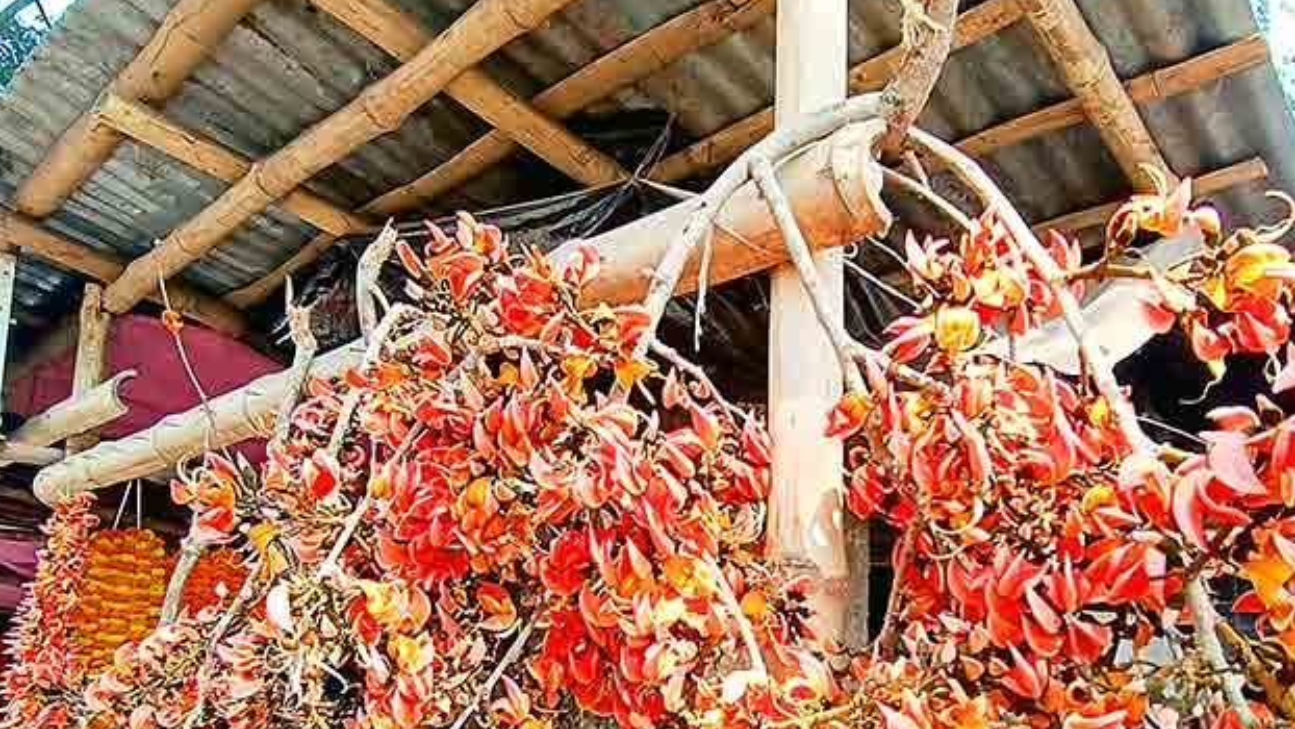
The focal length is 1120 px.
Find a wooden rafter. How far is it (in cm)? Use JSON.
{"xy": [975, 32], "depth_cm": 214.3}
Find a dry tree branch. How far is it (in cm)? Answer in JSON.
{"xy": [1112, 398], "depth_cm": 101.7}
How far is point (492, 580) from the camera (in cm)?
121.1
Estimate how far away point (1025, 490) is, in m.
1.02
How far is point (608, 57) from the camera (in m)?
2.31
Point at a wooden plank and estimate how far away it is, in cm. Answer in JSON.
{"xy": [386, 26], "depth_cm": 220.4}
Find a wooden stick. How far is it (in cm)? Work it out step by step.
Location: (621, 275)
Opposite edges: (34, 488), (877, 176)
Size in pixels = sqrt((877 - 34)**2 + (488 - 176)**2) = 899 px
True size ~ 137.1 cm
Distance = focal length * true size / size in pixels = 1120 * 137.1 / 899 = 170.8 cm
